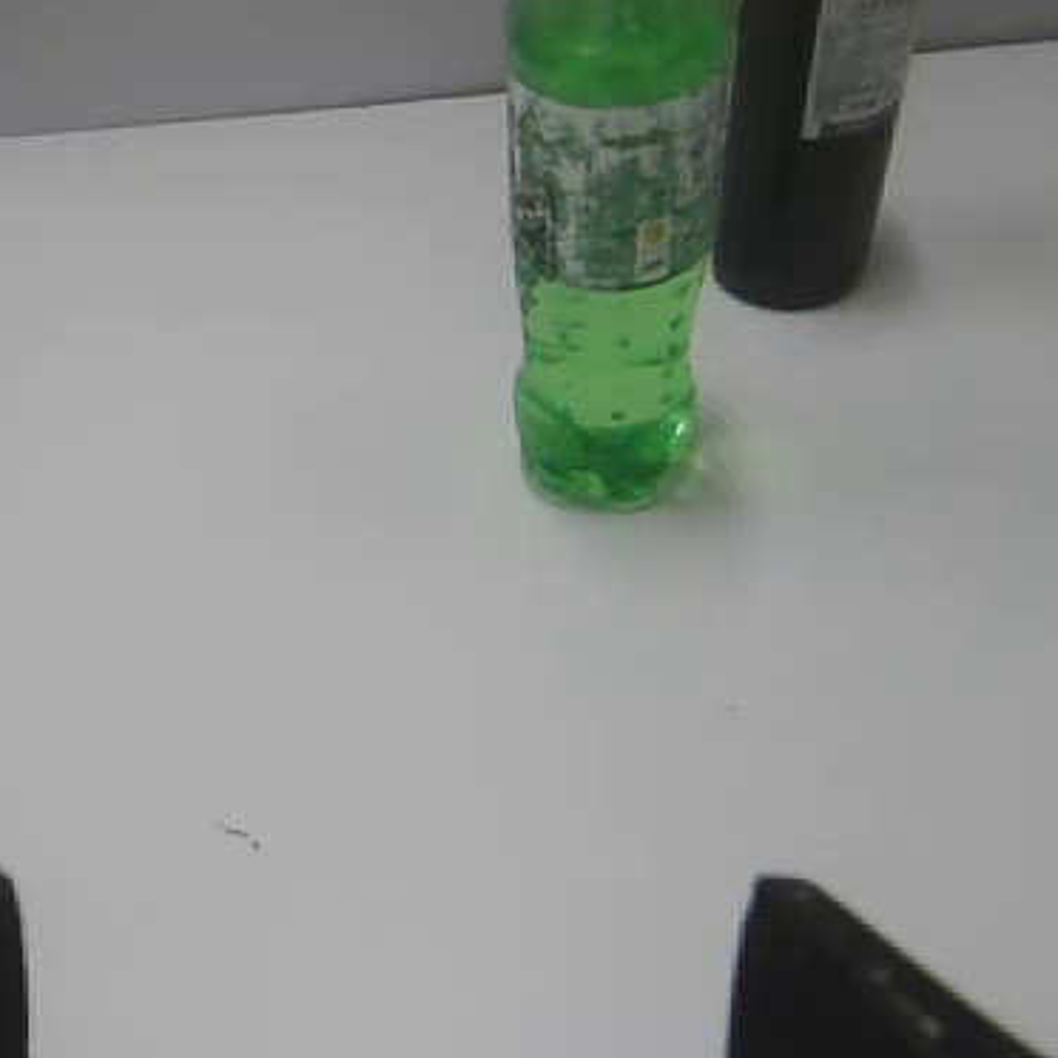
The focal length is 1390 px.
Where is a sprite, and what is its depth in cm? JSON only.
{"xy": [621, 240], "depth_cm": 38.5}
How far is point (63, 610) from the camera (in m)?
0.469
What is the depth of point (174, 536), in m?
0.489
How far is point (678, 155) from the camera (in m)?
0.367
